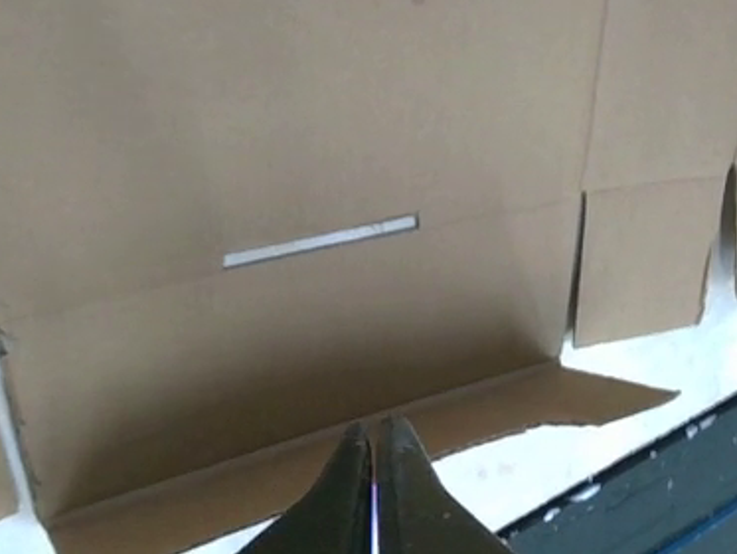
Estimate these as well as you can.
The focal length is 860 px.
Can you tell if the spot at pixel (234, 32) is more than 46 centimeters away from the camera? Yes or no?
No
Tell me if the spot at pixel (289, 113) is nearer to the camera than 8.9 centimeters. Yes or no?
No
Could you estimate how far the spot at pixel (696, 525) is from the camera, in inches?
15.4 inches
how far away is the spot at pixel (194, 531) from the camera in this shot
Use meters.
0.233 meters
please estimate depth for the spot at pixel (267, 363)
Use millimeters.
245 millimeters
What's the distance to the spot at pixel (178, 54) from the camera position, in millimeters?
202 millimeters
